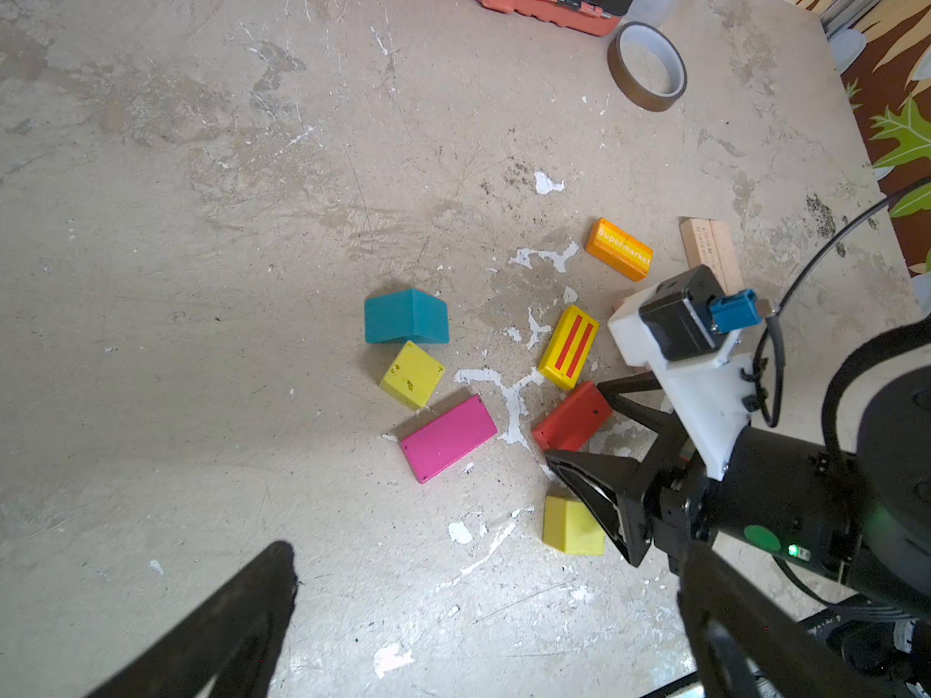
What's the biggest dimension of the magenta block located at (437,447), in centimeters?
6.0 cm end to end.
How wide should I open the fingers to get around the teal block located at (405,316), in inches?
Looks like 1.2 in.
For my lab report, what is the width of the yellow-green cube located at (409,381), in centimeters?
roughly 3.0 cm
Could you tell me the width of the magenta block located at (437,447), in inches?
Just about 1.1 in.
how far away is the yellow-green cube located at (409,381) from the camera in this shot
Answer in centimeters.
Its depth is about 24.0 cm.
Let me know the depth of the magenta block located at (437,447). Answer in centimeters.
Its depth is about 25.2 cm.
